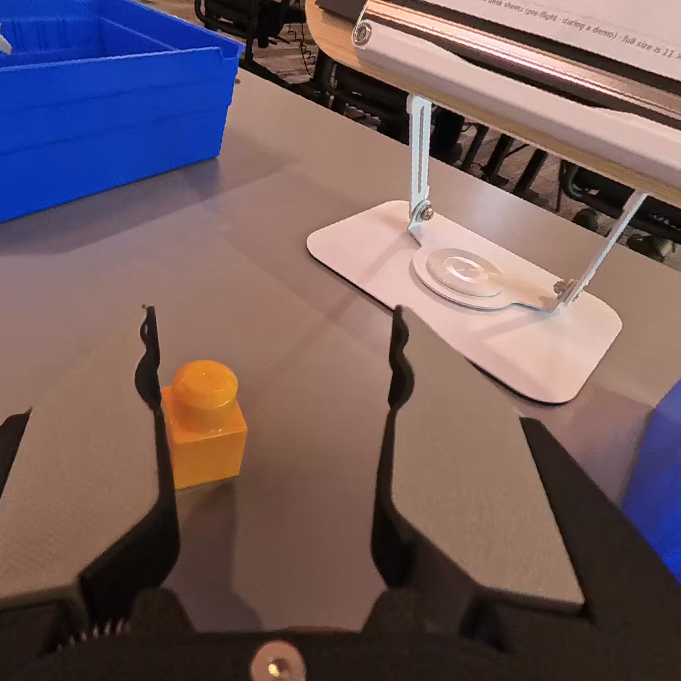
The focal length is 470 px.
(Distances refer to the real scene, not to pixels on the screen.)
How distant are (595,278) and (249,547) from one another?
40.4cm

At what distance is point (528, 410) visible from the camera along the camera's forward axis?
307mm

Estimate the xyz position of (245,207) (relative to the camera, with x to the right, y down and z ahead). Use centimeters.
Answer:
(-8.8, -11.8, 40.9)

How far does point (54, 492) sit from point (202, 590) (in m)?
0.13

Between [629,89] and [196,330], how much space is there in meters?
0.25

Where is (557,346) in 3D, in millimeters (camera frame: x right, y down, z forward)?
(151, 5, 360)

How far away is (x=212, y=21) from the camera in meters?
2.70

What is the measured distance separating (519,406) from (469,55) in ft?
0.67

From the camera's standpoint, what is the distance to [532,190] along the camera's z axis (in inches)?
110.31

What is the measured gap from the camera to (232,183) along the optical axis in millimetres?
436

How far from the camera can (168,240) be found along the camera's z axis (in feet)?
1.13

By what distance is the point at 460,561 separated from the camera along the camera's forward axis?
0.07 metres

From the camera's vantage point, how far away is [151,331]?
0.391 ft

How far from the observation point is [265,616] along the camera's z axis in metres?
0.18

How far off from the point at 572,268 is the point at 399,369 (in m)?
0.41

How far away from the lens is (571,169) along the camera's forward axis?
1.76m

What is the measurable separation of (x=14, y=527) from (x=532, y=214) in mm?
563

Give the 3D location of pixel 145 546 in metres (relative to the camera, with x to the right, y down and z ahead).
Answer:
(-0.029, 0.030, 0.065)
